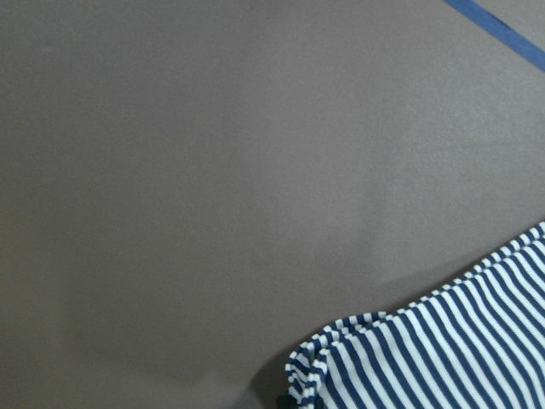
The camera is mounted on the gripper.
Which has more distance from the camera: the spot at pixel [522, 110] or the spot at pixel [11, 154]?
the spot at pixel [522, 110]

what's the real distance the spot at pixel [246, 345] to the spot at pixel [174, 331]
31 millimeters

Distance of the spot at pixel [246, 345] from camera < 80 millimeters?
no

